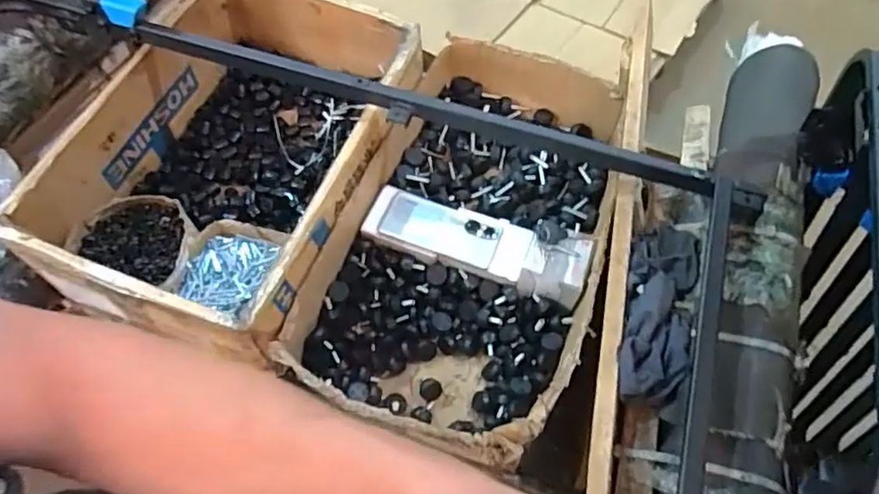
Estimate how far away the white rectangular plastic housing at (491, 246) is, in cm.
81.6
